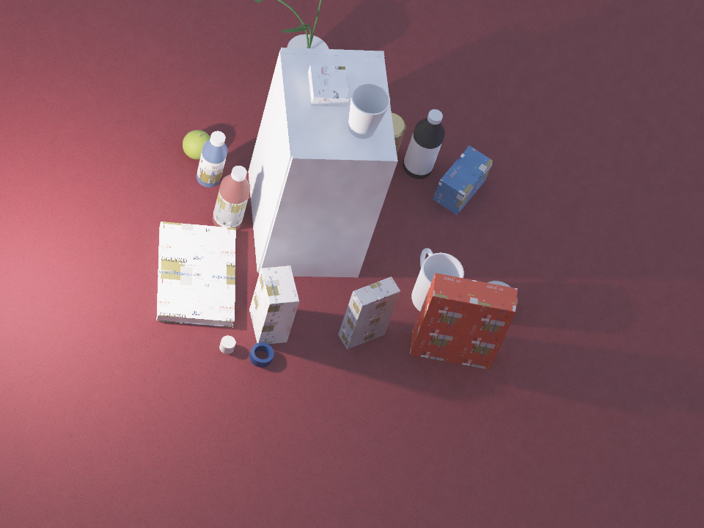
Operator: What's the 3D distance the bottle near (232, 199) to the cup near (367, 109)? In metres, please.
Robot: The distance is about 0.39 metres.
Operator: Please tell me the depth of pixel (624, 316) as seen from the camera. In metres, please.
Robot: Maybe 5.40 metres.
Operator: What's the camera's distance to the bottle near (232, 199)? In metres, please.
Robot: It's 5.23 metres away.
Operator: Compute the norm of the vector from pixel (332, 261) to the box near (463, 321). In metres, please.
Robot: Estimated: 0.32 metres.
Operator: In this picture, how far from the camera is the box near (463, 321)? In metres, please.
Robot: It's about 5.12 metres away.
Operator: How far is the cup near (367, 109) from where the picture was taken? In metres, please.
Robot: Depth: 5.00 metres.
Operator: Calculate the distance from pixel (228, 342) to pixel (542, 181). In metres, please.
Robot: ~0.83 metres
